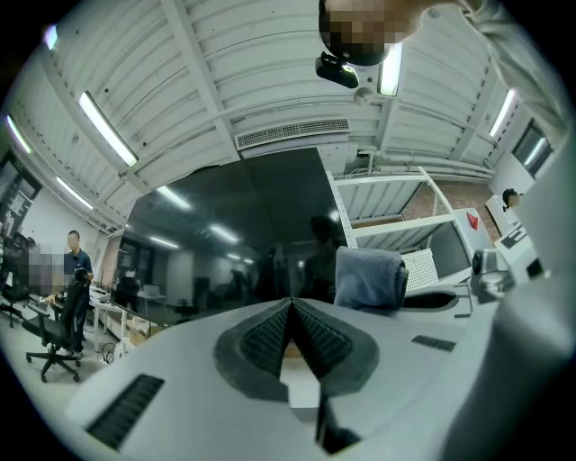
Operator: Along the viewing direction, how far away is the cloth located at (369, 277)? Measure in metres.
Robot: The camera is 0.123 metres from the cloth located at (369, 277).
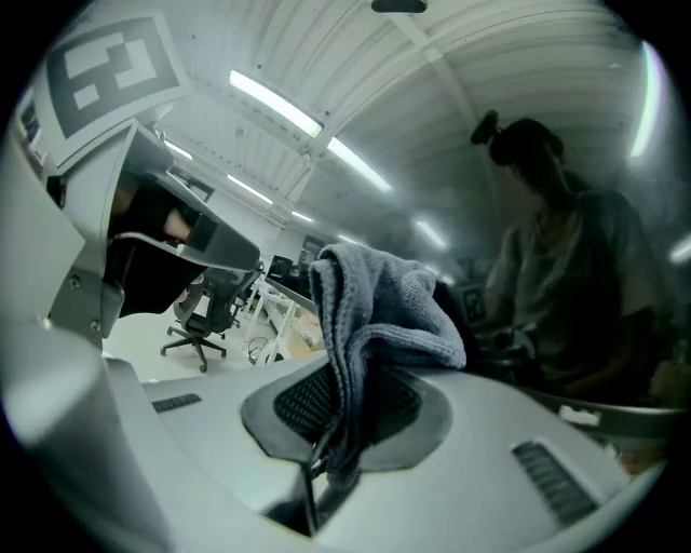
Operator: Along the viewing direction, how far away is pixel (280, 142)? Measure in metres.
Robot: The camera is 1.992 metres from pixel (280, 142).
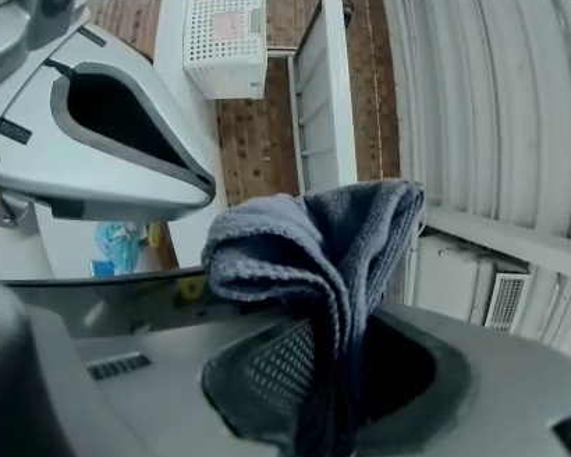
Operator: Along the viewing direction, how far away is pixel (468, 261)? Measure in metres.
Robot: The camera is 0.858 metres from pixel (468, 261).
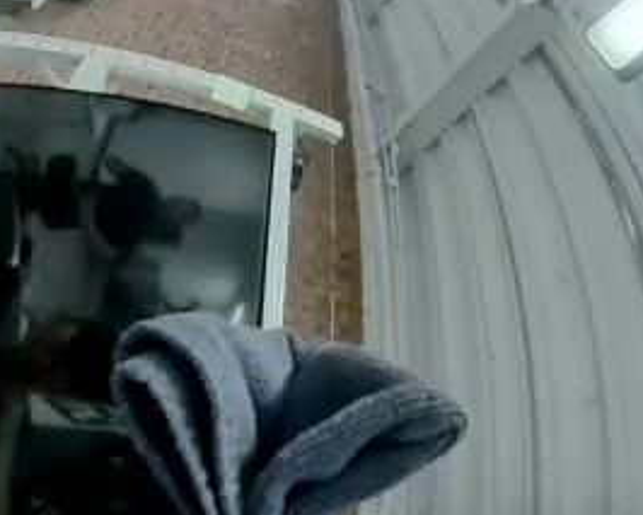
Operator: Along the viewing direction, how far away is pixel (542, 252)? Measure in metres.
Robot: The camera is 1.349 metres from pixel (542, 252).
